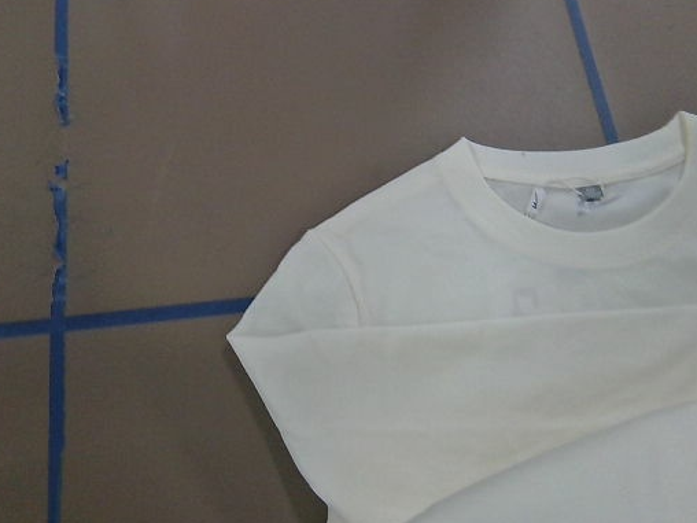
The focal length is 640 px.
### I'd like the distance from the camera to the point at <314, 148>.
Approximately 459 mm.

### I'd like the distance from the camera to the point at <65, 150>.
Approximately 450 mm.

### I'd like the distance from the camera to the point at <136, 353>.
Approximately 407 mm.

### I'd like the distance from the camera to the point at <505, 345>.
Approximately 419 mm.

